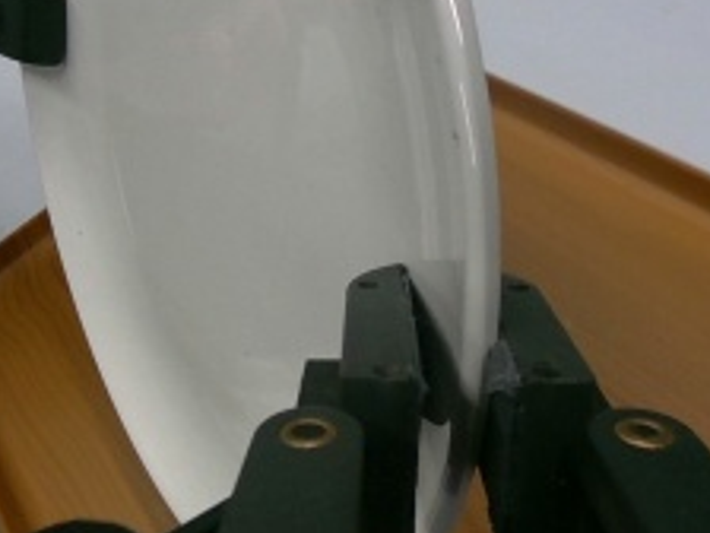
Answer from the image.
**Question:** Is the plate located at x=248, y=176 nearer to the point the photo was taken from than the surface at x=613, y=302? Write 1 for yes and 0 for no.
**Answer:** 1

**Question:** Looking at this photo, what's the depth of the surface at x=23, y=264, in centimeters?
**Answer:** Close to 35.0 centimeters.

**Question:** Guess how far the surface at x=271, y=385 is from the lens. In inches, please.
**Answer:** Roughly 6.5 inches.

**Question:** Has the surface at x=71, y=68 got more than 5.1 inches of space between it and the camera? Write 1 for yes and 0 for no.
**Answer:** 1

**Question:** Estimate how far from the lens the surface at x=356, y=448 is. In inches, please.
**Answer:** It's roughly 2.6 inches from the lens.

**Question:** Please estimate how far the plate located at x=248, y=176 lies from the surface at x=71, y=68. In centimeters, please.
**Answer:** That's roughly 9.2 centimeters.

